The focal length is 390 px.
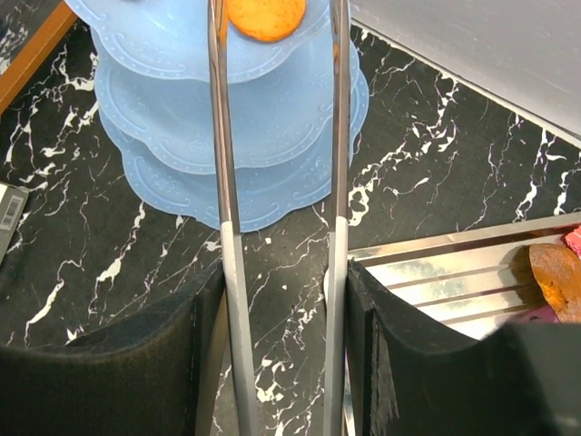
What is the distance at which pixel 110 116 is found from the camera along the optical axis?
289 millimetres

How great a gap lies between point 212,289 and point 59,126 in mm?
377

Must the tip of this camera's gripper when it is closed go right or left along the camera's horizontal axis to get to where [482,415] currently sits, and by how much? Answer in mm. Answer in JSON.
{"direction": "right", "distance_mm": 22}

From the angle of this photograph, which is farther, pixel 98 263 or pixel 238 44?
pixel 98 263

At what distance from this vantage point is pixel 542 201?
1.339 feet

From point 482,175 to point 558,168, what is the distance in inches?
3.46

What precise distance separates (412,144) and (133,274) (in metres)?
0.31

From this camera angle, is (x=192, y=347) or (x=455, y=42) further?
(x=455, y=42)

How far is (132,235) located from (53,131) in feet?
0.45

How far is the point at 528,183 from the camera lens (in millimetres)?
411

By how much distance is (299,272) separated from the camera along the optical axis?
1.284 ft

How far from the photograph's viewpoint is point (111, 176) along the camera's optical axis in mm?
402

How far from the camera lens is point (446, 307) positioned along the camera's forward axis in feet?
1.27

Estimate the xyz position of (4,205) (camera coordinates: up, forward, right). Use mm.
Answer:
(11, 365, -260)

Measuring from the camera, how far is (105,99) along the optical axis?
0.956 feet

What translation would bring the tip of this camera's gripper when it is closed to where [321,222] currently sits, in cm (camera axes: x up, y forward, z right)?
(1.5, 25.0, 3.4)

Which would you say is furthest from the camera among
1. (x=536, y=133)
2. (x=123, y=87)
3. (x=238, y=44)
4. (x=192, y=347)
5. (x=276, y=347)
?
(x=536, y=133)

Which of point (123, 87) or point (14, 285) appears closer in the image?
point (123, 87)

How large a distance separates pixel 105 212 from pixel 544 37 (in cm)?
44.4

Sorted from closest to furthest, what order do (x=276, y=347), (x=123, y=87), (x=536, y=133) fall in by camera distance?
(x=123, y=87) < (x=276, y=347) < (x=536, y=133)

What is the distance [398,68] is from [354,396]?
393 mm

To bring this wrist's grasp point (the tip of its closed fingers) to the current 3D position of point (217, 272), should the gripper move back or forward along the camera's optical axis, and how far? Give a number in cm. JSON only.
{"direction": "back", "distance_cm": 2.1}

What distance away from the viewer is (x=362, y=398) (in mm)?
99

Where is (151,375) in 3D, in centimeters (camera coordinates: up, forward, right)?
(-2.8, 7.1, -2.5)

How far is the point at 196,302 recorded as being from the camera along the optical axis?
10.2cm

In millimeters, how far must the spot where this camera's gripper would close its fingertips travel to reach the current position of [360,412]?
61

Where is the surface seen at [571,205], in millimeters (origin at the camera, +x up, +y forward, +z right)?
(13, 408, 303)
